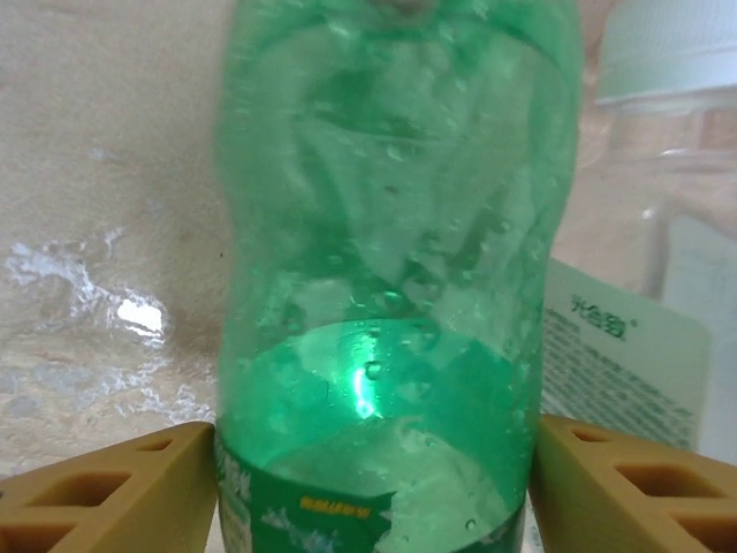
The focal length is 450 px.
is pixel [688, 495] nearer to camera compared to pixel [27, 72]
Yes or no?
Yes
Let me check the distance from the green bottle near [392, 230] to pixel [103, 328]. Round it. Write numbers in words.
Eight centimetres
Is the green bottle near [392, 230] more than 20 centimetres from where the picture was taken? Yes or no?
No
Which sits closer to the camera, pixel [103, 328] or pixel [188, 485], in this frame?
Pixel [188, 485]
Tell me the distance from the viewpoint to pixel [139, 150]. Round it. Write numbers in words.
Ten centimetres
